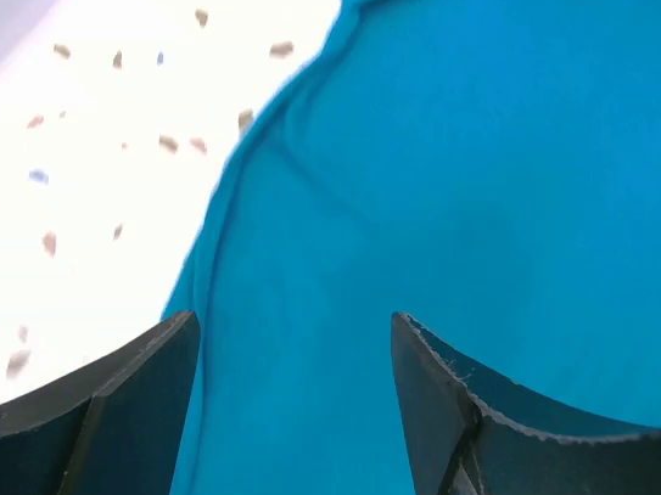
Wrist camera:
quick q: the spot at (625, 262) under 200 mm from the cam?
no
quick q: the spot at (298, 288) under 700 mm from the cam?
yes
quick q: the spot at (341, 127) under 700 mm from the cam?
yes
quick q: the spot at (339, 328) under 600 mm from the cam?
yes
quick q: the spot at (505, 240) under 200 mm from the cam?
no
